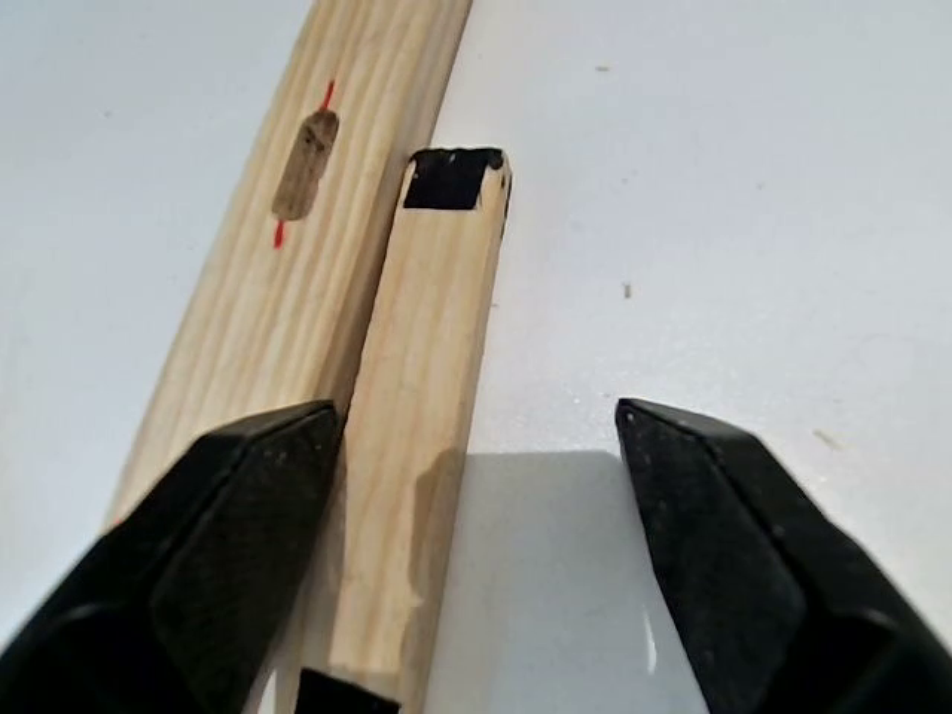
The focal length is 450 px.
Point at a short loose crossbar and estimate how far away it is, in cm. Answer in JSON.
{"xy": [424, 387], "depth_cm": 9.3}
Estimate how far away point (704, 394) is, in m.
0.09
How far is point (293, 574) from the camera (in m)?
0.08
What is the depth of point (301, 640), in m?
0.08
